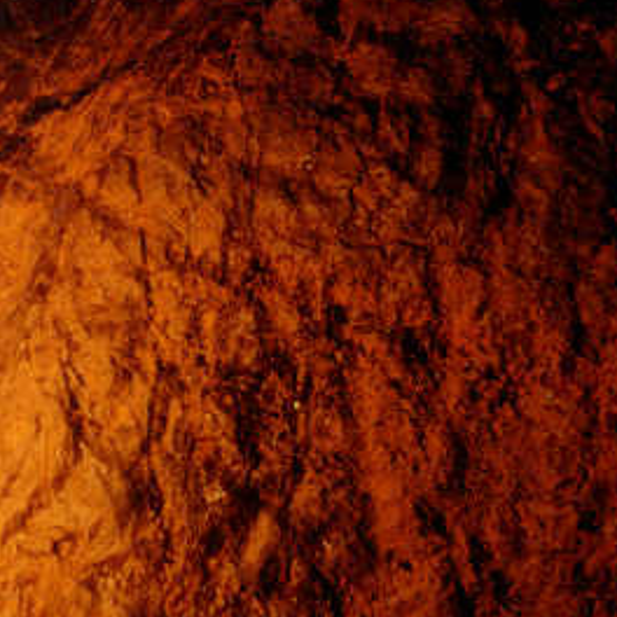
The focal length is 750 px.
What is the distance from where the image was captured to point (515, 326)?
1.91 meters

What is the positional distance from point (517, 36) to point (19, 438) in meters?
1.81

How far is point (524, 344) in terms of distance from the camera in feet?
6.24

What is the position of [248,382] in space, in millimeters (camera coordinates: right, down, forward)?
(-165, 204, 2106)

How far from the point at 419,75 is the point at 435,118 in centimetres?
13

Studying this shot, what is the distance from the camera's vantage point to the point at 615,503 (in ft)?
5.88

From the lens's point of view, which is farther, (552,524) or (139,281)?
(139,281)

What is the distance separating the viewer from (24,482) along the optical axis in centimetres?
218

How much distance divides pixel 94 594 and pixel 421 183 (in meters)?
1.44

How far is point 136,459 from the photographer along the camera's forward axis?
6.98 feet

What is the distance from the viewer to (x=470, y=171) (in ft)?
6.49

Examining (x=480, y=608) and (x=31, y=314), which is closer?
(x=480, y=608)

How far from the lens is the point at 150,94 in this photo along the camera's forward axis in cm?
248

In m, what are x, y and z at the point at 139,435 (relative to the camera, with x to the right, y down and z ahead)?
(-0.48, 0.36, 2.14)

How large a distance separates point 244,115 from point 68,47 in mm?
1192

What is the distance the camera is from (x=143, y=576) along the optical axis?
207 cm

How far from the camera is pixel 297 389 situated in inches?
81.7

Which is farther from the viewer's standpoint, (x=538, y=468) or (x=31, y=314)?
(x=31, y=314)

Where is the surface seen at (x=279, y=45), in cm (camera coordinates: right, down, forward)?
(-9, -82, 231)

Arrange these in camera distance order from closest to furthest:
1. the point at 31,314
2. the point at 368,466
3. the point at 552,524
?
1. the point at 552,524
2. the point at 368,466
3. the point at 31,314

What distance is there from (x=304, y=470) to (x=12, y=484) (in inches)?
34.1

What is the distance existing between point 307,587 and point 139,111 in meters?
1.57

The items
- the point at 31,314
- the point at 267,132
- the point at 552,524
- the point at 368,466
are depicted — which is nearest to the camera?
the point at 552,524
